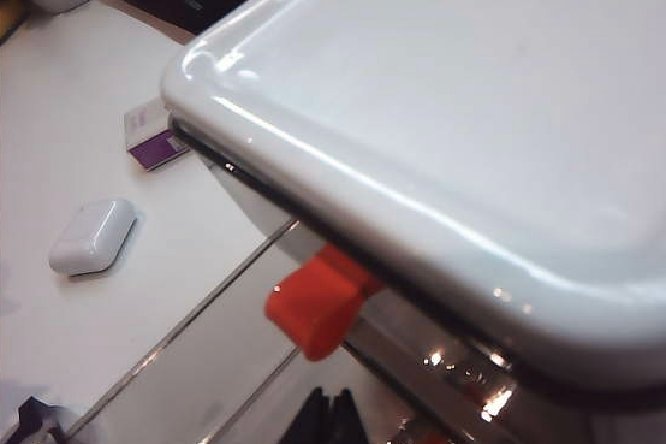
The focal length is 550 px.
Prompt: How wide is the white case @ (93, 236) where the fingers would close on it? Reply in plain English.
Response: The width across the white case @ (93, 236) works out to 57 millimeters.

Prompt: what is distance of the white case @ (93, 236) to the camera
Reply in plain English.
Response: From the lens, the white case @ (93, 236) is about 342 millimeters away.

Prompt: What's the z-distance of the drawer @ (510, 117) from the camera? Reply in plain English.
Response: The range from the camera to the drawer @ (510, 117) is 82 millimeters.

